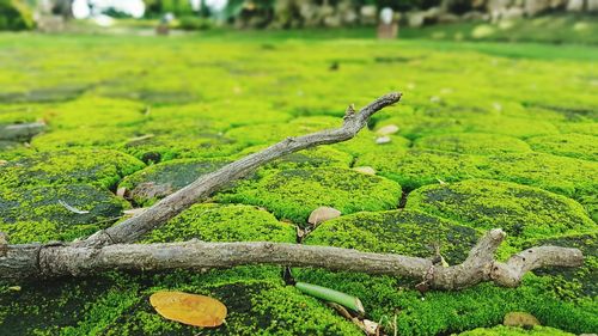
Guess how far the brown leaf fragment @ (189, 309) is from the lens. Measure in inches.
17.4
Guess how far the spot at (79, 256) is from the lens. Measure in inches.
17.7
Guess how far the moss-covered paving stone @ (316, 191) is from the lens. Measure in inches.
23.8
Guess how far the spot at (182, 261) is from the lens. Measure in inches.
17.2
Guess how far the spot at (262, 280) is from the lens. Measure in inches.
18.4
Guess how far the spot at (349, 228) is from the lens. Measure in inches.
20.8
